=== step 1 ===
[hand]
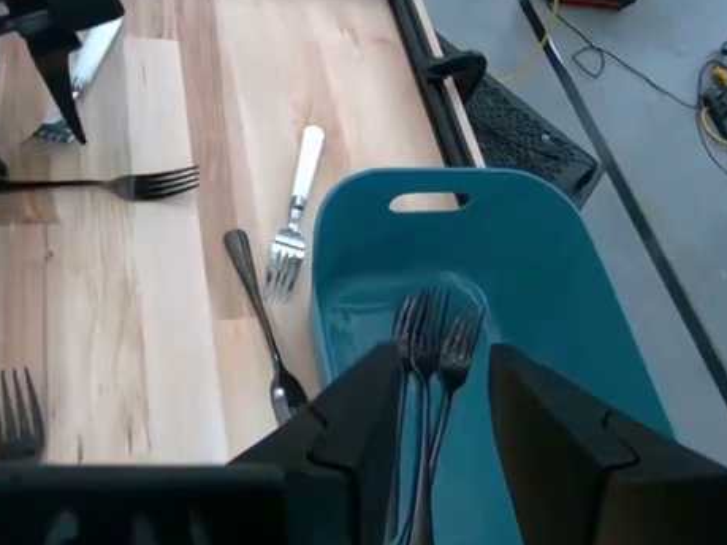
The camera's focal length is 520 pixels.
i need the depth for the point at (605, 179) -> 72.2in.
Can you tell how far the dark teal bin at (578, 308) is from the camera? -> 13.3in.
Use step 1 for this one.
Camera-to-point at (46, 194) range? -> 14.5in.
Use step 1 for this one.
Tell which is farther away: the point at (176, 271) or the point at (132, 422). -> The point at (176, 271).
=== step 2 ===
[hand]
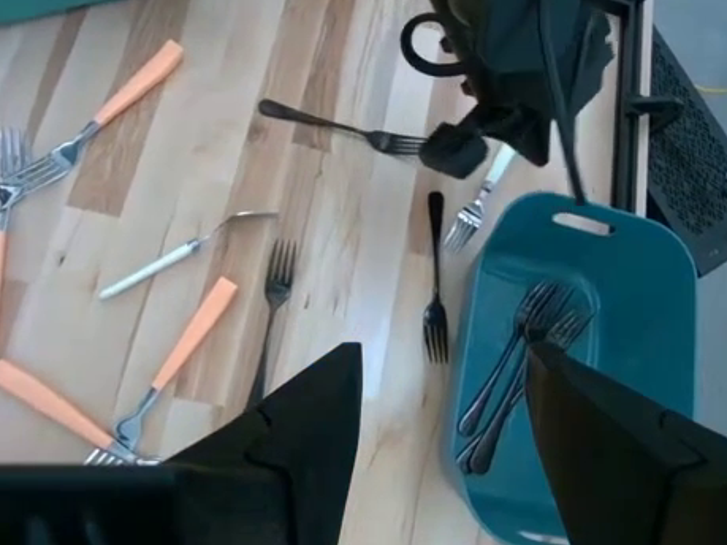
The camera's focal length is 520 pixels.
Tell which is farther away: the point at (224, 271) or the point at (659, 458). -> The point at (224, 271).
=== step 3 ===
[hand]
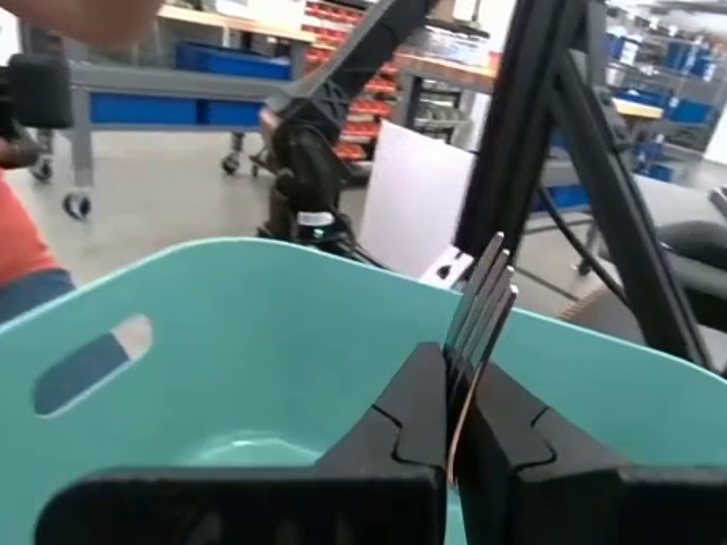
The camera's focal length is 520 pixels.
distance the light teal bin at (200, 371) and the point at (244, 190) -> 109.9in.
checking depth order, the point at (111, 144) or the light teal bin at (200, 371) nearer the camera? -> The light teal bin at (200, 371).
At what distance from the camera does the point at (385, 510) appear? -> 1.3in.
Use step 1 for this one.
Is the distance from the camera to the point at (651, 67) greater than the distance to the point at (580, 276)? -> Yes.
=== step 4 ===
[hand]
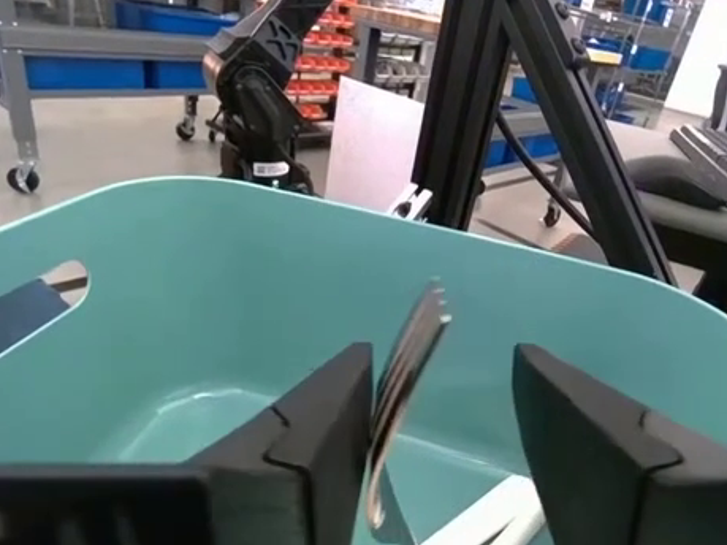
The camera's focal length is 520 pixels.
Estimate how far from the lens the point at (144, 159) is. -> 104.0in.
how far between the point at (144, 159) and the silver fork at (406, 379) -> 111.7in.
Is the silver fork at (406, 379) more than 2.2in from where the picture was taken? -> Yes.
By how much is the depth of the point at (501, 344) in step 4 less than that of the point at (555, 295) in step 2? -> 10.6in.
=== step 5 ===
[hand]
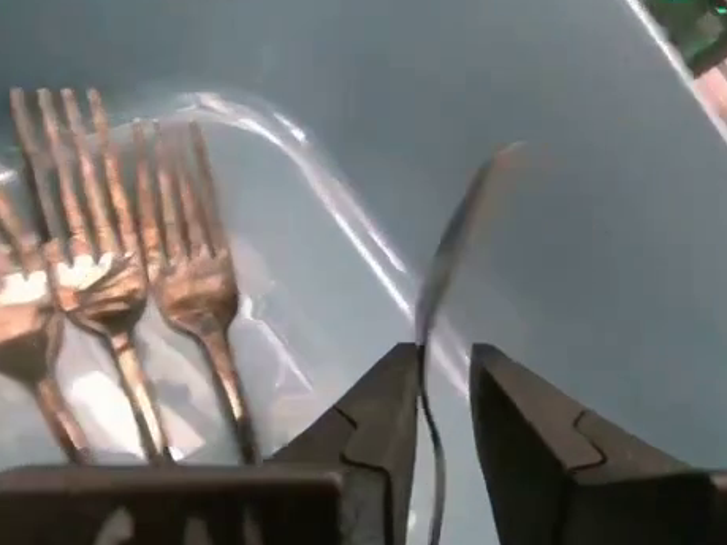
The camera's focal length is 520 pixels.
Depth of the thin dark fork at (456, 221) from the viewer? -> 6.8in.
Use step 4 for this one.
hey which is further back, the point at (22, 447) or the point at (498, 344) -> The point at (498, 344).
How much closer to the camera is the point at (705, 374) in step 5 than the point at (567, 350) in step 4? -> 3.9in.
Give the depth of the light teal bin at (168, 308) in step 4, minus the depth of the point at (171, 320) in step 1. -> -4.0in.
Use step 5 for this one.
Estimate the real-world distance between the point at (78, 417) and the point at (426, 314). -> 4.6in.
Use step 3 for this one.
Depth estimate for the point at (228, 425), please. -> 11.1in.
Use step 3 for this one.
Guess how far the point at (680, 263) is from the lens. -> 21.0in.
